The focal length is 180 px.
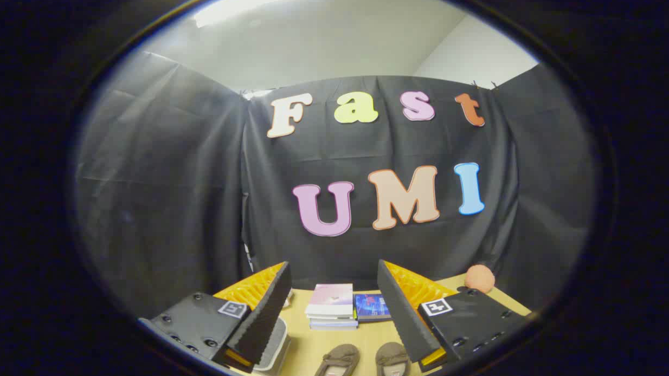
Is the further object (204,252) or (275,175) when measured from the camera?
(275,175)

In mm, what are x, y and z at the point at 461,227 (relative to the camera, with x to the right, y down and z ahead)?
(687, 240, 766)

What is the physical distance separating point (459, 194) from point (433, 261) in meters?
0.45

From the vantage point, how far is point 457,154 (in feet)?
2.66

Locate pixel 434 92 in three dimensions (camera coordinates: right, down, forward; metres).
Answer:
(0.646, -0.727, 0.868)

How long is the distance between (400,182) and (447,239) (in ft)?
1.46

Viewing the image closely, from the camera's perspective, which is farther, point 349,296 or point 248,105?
point 248,105

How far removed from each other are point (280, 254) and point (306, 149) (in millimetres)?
685

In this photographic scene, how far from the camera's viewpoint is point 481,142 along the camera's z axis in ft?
2.58

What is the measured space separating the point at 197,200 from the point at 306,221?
584 millimetres

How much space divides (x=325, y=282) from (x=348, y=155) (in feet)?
2.60

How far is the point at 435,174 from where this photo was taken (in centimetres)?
82.4

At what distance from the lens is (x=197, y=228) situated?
645 mm

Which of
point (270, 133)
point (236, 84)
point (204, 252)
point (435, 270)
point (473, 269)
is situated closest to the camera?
point (473, 269)

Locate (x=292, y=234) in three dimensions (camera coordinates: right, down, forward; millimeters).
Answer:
(-225, 285, 900)

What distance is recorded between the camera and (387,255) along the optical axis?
819 mm

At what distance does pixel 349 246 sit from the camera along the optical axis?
85.4cm

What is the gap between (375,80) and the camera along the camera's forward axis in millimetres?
932

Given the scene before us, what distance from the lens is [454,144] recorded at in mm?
819

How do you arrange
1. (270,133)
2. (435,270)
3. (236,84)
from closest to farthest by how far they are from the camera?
(435,270) → (270,133) → (236,84)

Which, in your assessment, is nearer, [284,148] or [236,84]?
[284,148]

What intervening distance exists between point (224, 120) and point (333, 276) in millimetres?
1231

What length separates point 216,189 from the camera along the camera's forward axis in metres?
0.80
